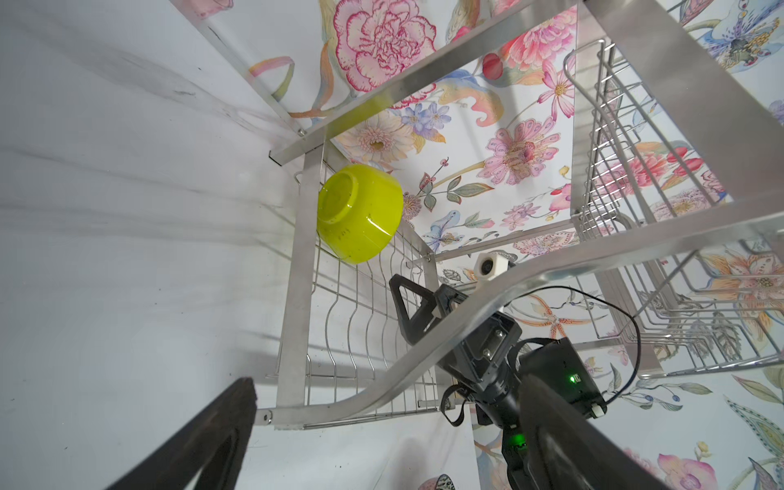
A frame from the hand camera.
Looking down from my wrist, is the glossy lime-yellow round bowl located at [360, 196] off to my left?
Yes.
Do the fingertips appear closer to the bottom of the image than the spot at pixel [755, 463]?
No.
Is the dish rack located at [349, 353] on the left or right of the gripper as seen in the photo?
left
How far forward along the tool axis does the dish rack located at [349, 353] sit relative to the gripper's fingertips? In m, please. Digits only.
0.207
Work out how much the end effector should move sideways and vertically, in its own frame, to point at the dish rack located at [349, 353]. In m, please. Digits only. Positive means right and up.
-0.049, -0.208
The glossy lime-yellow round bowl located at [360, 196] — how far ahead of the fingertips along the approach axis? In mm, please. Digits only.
209
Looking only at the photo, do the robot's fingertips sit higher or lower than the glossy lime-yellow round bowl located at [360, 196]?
Lower.
